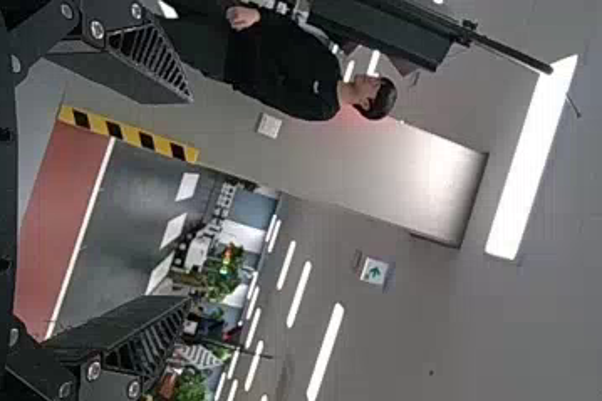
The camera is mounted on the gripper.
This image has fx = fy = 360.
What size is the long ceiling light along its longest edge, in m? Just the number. 1.23
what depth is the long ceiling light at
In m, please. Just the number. 2.12
